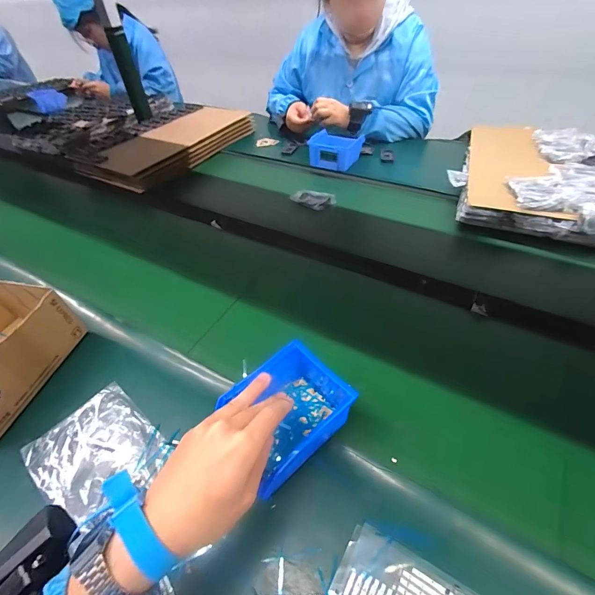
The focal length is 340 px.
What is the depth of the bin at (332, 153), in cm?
92.7
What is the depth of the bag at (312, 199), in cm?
81.1
